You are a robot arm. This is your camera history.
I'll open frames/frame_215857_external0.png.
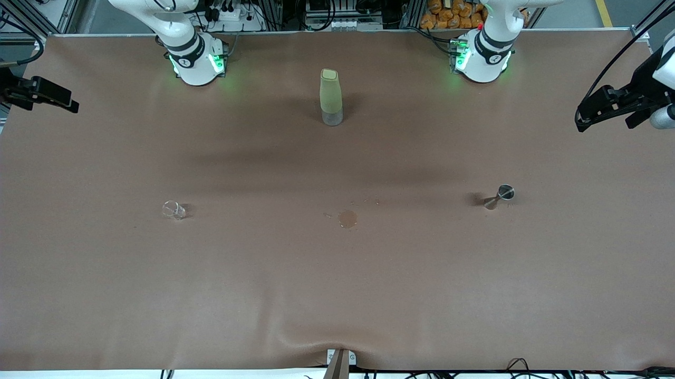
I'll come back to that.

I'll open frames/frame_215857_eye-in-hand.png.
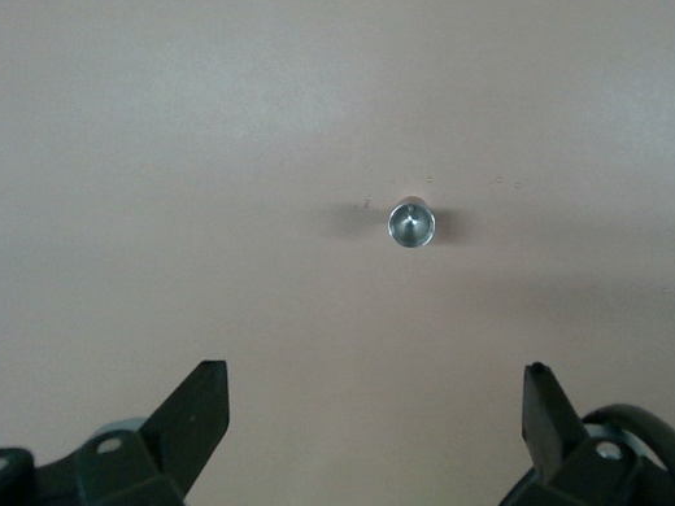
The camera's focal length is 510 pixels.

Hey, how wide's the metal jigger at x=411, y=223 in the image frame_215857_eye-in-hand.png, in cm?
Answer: 5.5 centimeters.
